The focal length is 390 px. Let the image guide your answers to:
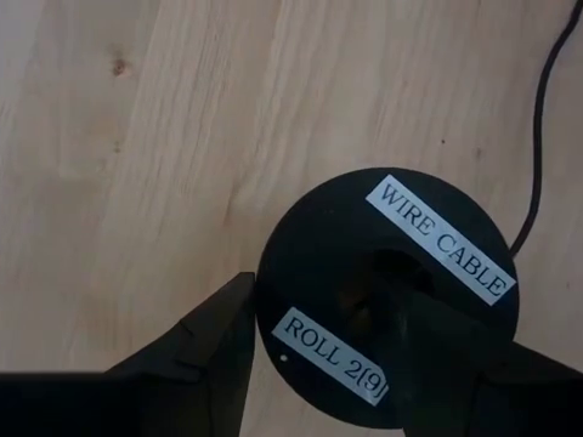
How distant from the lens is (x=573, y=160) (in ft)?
0.46

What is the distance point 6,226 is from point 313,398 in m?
0.13

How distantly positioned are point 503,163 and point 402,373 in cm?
9.2

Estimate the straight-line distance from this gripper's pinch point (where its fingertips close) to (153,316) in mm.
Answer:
67

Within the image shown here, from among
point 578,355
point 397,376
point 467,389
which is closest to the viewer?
point 467,389

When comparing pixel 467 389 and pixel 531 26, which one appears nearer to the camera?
pixel 467 389

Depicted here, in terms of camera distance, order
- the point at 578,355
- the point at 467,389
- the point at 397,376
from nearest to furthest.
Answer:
the point at 467,389
the point at 397,376
the point at 578,355

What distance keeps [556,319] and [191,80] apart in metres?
0.15

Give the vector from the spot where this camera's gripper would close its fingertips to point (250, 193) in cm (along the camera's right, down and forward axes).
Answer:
(-2.1, -2.9, 3.2)

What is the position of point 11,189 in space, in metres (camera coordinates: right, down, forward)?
(-0.106, -0.011, 0.144)

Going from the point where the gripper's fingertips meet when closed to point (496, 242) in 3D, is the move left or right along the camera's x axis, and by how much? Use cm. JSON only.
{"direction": "right", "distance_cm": 4.5}

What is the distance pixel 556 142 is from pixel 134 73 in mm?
154

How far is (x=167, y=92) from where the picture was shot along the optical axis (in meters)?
0.14

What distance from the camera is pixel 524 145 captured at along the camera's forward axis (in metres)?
0.14

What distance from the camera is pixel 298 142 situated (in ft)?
0.47

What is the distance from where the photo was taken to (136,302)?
14.2cm

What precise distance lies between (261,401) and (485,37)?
15.3 cm

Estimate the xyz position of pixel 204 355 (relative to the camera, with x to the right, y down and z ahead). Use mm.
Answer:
(-14, 22, 62)

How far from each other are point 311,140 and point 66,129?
0.09 metres

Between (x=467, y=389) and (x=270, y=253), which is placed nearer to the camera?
(x=467, y=389)

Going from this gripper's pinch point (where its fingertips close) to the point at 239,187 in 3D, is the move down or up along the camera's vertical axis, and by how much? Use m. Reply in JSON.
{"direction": "up", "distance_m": 0.031}

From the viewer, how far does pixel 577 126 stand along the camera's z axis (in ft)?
0.46

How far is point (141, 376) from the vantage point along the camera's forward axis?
0.04 metres

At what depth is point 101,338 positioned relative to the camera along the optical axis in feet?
0.47

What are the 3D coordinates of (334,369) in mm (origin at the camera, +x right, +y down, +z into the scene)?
(11, 38, 97)

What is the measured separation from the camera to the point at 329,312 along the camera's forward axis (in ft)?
0.32

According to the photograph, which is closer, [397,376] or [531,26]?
[397,376]
